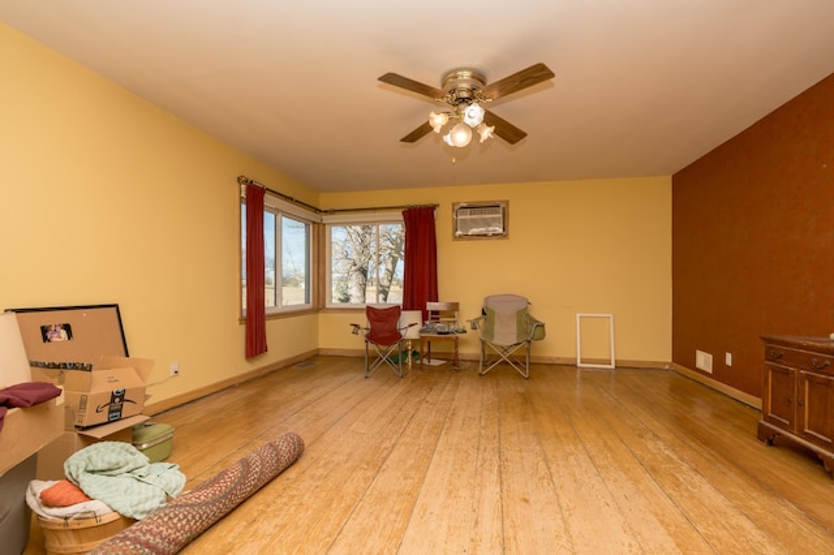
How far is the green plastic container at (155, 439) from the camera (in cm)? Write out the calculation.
Endpoints: (131, 442), (173, 442)
Actual span ≈ 23.1 cm
Span in the image = 173 - 131 = 42 px
Focal length ≈ 370 px
Distance = focal length · actual span / span in the image = 370 · 23.1 / 42 = 203.5 cm
